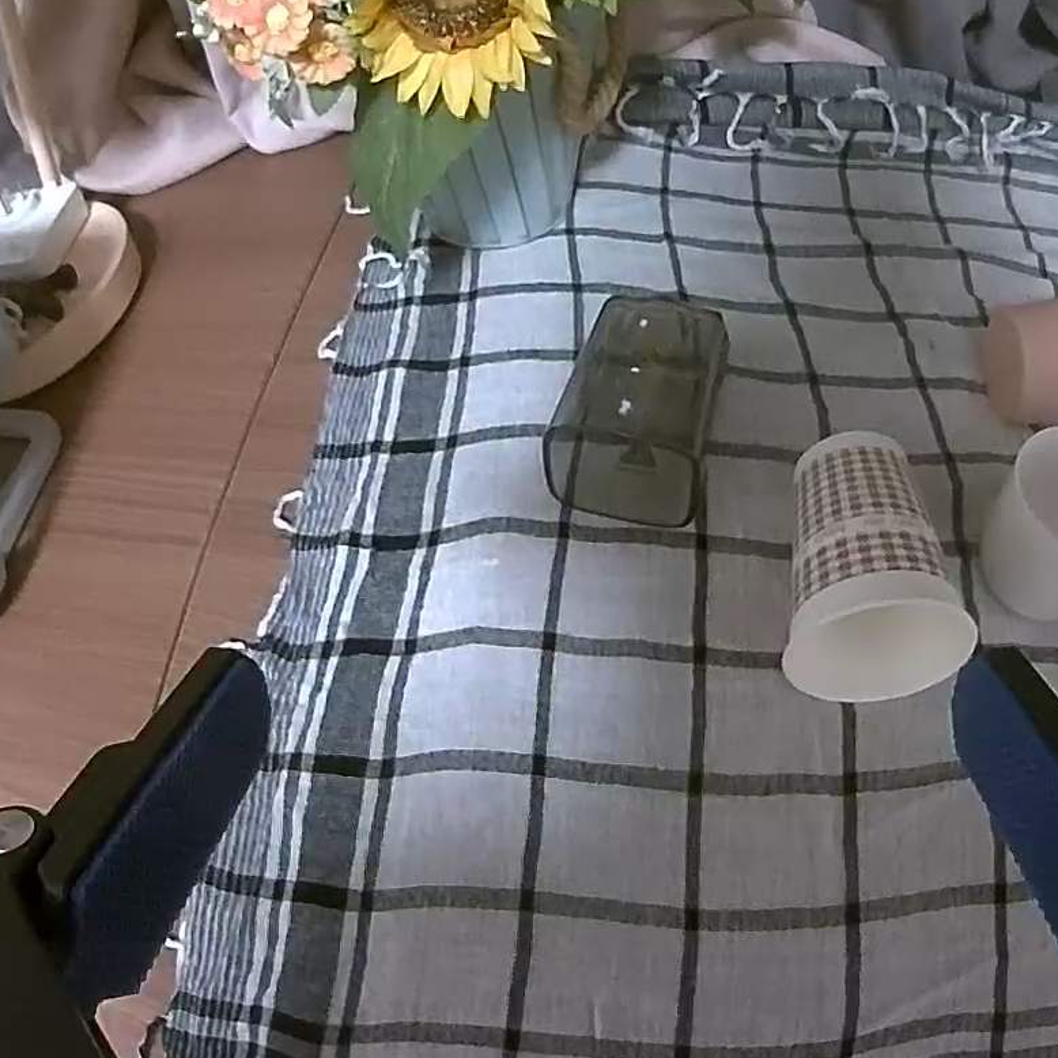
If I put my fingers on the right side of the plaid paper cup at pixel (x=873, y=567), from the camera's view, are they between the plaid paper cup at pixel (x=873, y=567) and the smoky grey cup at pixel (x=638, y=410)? No
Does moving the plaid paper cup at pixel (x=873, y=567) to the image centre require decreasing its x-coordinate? Yes
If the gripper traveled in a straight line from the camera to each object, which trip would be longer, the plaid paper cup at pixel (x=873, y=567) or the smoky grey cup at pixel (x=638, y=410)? The smoky grey cup
